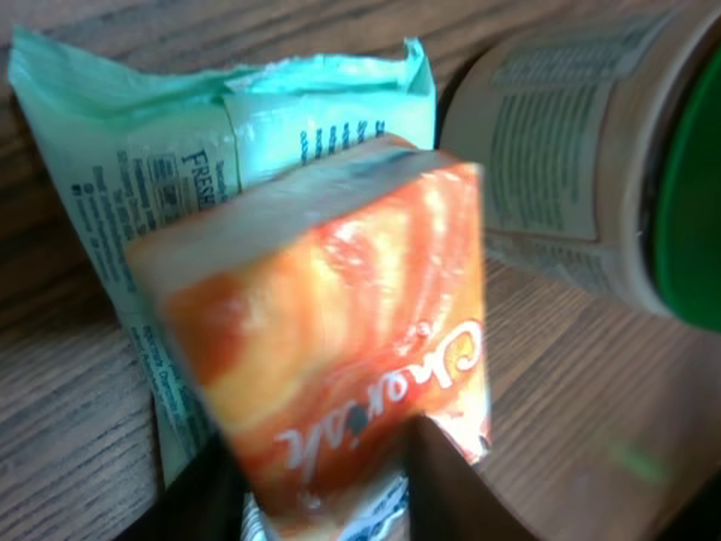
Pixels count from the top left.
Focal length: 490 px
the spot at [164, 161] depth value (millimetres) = 76
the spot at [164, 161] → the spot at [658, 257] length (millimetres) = 91
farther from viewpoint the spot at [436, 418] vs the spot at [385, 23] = spot at [385, 23]
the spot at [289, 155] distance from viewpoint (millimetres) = 84
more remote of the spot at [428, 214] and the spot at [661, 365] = spot at [661, 365]
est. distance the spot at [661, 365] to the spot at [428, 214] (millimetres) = 228
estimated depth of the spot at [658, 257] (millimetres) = 96
